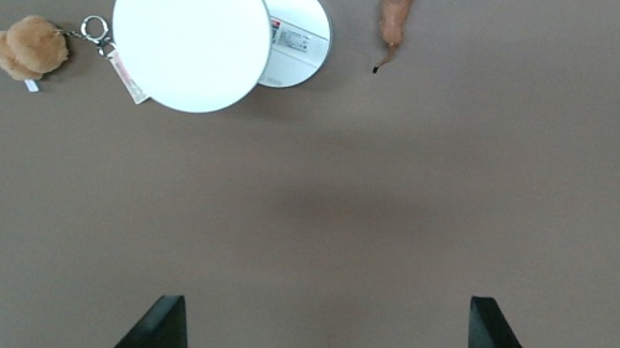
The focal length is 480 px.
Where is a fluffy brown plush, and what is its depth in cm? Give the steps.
Location: (29, 50)
Endpoints: (1, 66), (58, 31)
Span in pixels = sqrt((58 - 1)^2 + (66 - 31)^2) = 67 px
True span ≈ 7.4 cm
Depth = focal length * true span / span in pixels = 480 * 7.4 / 67 = 53.0 cm
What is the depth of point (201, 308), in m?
0.641
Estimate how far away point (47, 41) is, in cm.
53.7
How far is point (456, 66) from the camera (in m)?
0.563
